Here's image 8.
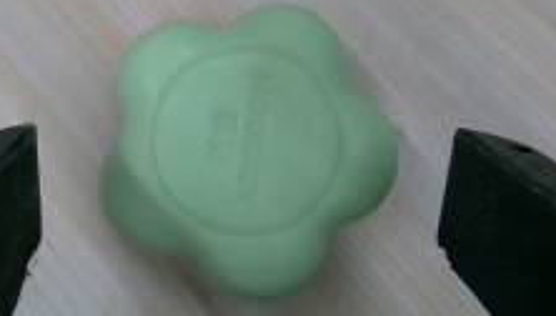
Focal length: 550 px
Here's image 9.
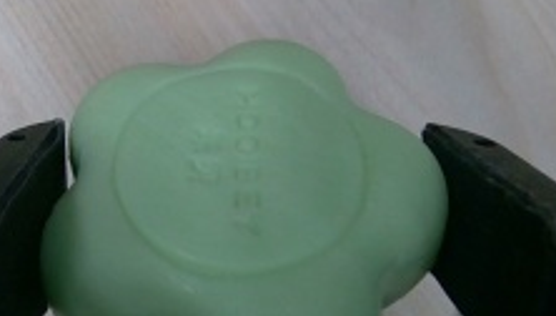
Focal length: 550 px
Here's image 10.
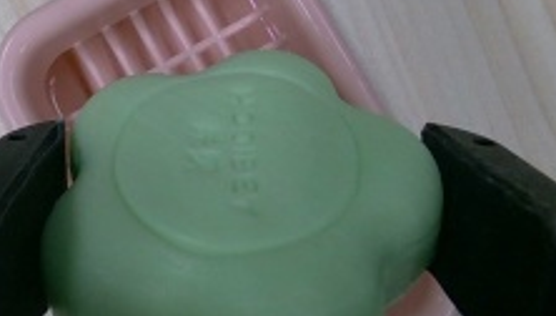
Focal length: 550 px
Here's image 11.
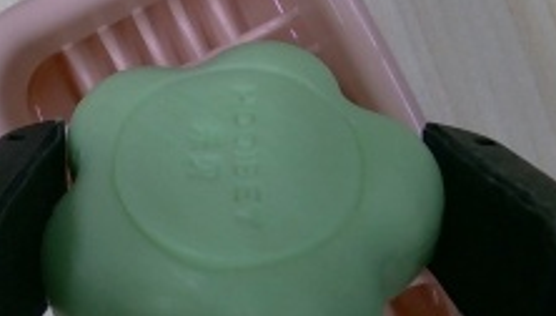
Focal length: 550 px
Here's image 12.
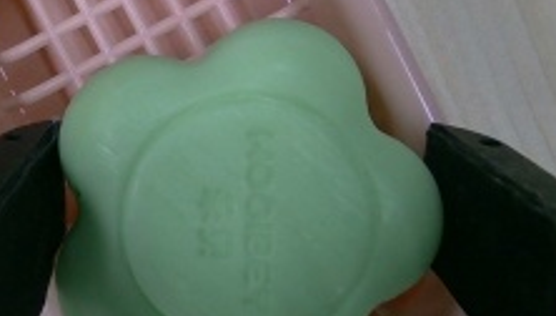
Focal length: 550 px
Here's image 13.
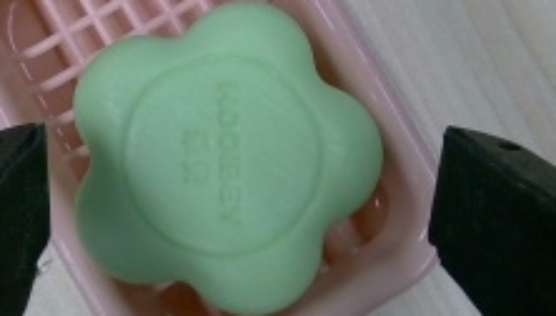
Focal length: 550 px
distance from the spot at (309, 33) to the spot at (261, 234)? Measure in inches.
Approximately 2.1 in
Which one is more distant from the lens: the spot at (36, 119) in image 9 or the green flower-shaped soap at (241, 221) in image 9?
The spot at (36, 119) in image 9
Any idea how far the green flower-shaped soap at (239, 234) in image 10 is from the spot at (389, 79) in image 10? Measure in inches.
Approximately 4.8 in
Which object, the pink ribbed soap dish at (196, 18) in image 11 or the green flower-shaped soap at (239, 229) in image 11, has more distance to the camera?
The pink ribbed soap dish
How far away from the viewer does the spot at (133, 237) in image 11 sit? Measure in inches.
Approximately 2.7 in
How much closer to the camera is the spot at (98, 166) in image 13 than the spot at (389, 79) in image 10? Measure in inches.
2.9 in
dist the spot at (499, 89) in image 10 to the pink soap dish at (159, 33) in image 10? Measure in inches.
Approximately 4.3 in
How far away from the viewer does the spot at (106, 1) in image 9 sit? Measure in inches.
Approximately 5.5 in
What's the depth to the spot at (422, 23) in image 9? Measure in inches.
Approximately 6.2 in
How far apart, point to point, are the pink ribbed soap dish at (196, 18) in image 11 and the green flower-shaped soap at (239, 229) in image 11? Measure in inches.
Approximately 2.9 in
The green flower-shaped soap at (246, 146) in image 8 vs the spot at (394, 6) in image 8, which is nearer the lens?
The green flower-shaped soap at (246, 146) in image 8
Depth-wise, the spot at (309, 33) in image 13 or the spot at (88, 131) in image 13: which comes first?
The spot at (88, 131) in image 13
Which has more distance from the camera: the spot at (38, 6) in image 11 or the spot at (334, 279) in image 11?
The spot at (38, 6) in image 11
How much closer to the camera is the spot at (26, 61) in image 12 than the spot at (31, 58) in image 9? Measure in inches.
1.0 in
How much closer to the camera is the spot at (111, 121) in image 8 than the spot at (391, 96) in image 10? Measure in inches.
1.5 in
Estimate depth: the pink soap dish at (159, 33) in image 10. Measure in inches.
Approximately 6.0 in
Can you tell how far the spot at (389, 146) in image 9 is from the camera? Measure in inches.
Approximately 3.2 in
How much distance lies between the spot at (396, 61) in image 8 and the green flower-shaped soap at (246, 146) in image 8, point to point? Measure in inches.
Approximately 2.5 in
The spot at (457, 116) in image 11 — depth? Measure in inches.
Approximately 6.2 in
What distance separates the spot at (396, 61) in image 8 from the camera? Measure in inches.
Approximately 6.1 in
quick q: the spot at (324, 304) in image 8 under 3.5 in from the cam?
No
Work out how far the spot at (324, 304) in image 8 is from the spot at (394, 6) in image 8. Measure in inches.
Approximately 3.3 in
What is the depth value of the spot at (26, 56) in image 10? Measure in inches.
Approximately 5.0 in
